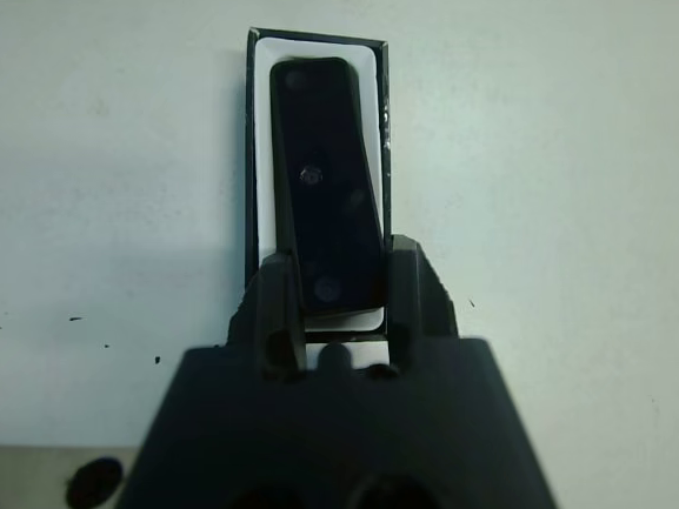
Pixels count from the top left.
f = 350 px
range to the box at pixel 257,175	115 mm
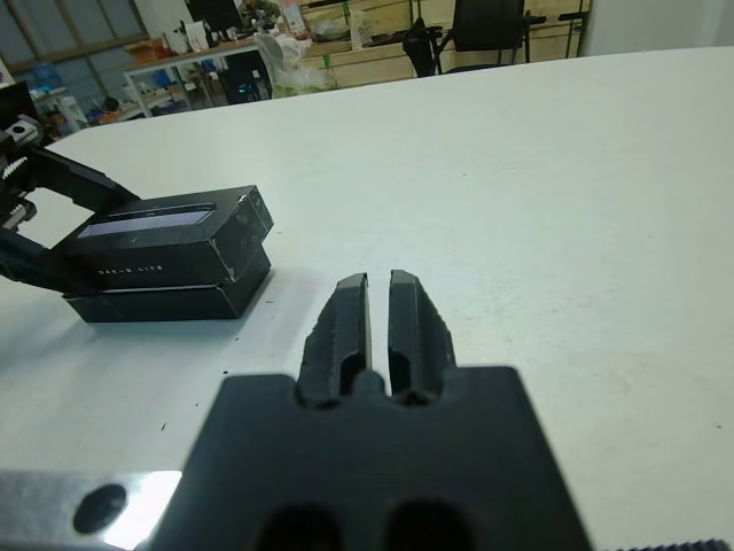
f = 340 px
range to pixel 148,495	116 mm
